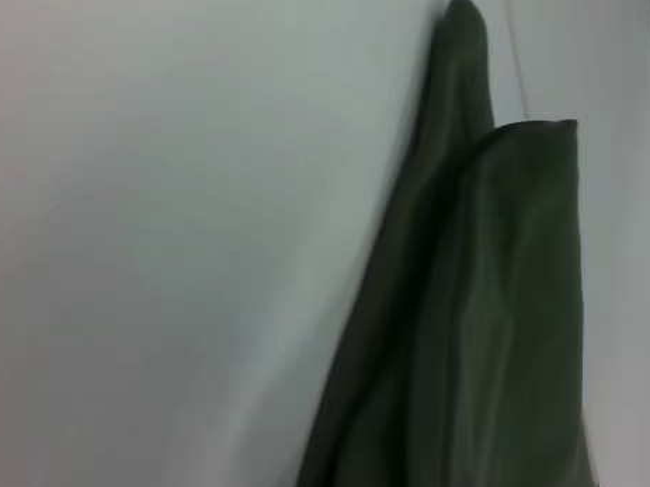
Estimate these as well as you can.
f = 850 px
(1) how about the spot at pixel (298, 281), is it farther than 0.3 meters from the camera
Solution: No
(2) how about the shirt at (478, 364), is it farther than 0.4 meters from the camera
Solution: No
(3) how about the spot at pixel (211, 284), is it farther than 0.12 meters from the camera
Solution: Yes
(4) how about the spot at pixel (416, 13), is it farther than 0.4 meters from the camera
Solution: No
